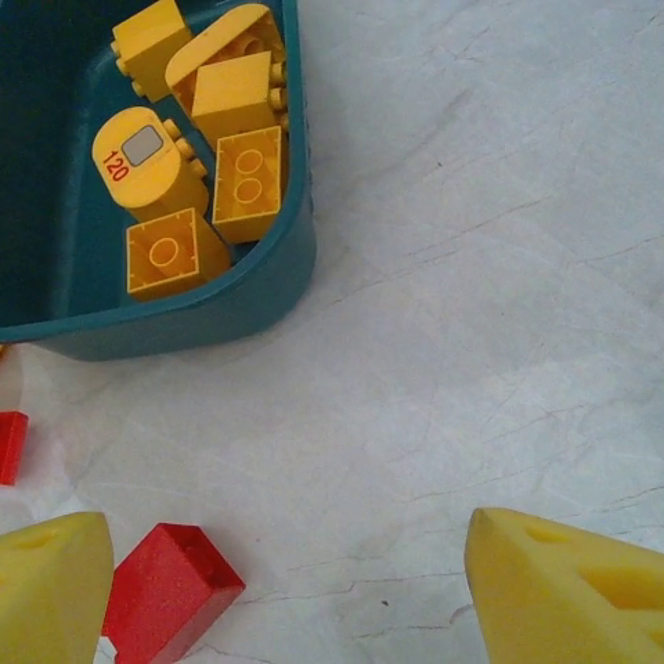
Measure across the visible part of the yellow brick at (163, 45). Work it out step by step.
True size ~ 4.4 cm
Edges: (121, 72), (190, 30)
Size in pixels = sqrt((190 - 121)**2 + (72 - 30)**2) = 81 px
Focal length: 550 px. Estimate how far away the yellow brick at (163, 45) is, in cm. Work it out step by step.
Depth = focal length * true size / size in pixels = 550 * 4.4 / 81 = 29.9 cm
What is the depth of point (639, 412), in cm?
18.6
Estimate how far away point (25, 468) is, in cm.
25.6
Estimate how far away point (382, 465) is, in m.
0.21
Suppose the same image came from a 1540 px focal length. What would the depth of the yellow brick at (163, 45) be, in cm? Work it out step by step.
Depth = focal length * true size / size in pixels = 1540 * 4.4 / 81 = 83.7 cm
